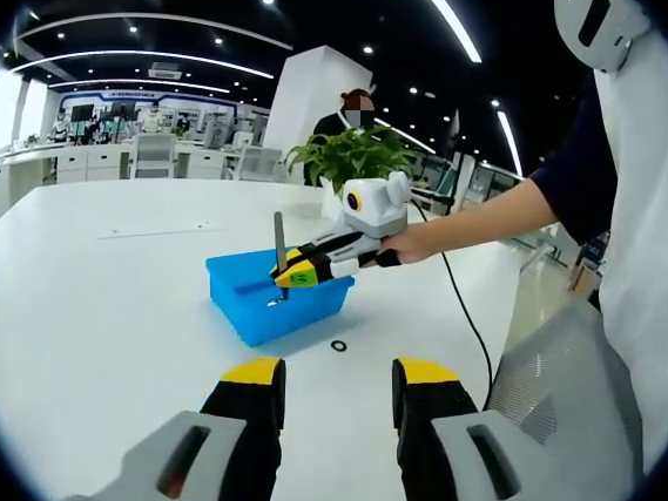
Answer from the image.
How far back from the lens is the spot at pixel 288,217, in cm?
71.8 cm

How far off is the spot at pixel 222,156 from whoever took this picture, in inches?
94.9 in

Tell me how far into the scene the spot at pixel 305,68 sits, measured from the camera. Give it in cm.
290.0 cm

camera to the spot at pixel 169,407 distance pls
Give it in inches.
5.5 in

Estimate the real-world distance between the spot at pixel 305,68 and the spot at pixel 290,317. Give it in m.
3.813 m

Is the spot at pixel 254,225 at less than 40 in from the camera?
Yes

